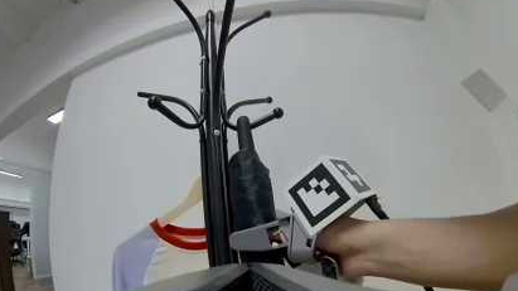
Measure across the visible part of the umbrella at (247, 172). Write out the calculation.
Physical size ≈ 6.6 cm
Edge pixels: (228, 174), (268, 170)
Apparent size = √((268 − 228)² + (174 − 170)²) = 40 px
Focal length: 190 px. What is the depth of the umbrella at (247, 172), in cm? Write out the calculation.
Distance from the camera = focal length × physical size ÷ apparent size = 190 × 6.6 ÷ 40 = 31.4 cm
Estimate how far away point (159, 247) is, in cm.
34.0
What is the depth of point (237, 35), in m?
0.849
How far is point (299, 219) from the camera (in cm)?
20.2
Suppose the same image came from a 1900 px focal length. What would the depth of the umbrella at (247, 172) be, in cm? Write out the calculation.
Distance from the camera = focal length × physical size ÷ apparent size = 1900 × 6.6 ÷ 40 = 313.5 cm
